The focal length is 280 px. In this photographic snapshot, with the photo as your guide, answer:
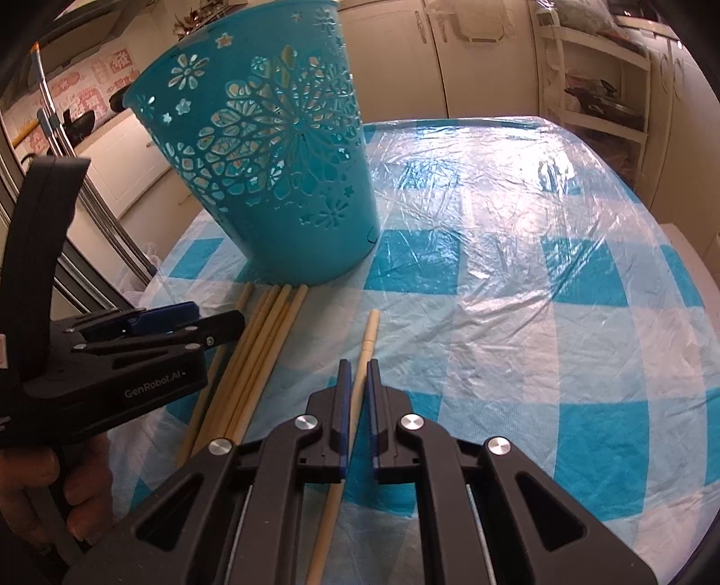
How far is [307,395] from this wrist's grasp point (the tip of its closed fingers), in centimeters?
3.2

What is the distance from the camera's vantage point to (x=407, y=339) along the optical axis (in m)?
0.14

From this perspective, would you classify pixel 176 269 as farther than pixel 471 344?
Yes

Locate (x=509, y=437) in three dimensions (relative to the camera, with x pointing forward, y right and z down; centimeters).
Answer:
(9.6, 6.4, 5.8)

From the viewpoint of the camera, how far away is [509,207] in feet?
0.60

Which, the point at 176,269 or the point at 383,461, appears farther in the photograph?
the point at 176,269

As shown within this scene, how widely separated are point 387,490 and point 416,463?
46 millimetres

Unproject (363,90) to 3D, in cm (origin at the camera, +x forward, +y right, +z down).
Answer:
(87.9, 1.2, -85.1)

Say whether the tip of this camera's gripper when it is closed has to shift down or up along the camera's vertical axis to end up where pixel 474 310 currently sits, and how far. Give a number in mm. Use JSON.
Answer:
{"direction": "up", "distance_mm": 32}

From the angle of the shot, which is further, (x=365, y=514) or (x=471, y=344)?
(x=471, y=344)

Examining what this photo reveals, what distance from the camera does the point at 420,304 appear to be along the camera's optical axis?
0.15 meters

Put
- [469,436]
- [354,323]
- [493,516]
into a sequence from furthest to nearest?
1. [354,323]
2. [469,436]
3. [493,516]

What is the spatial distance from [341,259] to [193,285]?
0.494ft

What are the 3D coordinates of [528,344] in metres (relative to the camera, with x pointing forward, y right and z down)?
(0.120, 0.085, 0.021)

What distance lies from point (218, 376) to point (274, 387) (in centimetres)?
4.4

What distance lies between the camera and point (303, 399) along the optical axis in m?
0.13

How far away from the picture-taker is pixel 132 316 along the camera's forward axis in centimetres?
13.7

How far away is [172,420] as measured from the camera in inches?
5.60

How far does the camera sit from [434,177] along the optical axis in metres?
0.23

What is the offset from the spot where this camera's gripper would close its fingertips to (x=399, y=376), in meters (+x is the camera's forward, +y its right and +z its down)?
(0.001, 0.018, 0.000)

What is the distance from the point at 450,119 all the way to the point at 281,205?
0.30 m

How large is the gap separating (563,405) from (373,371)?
91 mm

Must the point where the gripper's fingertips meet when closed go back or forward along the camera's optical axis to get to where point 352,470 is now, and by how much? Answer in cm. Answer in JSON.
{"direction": "back", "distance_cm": 2.3}

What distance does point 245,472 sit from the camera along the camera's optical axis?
0.200 ft

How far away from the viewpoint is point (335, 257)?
0.17 m

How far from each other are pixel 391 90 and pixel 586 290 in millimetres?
1101

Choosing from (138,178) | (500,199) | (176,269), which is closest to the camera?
(500,199)
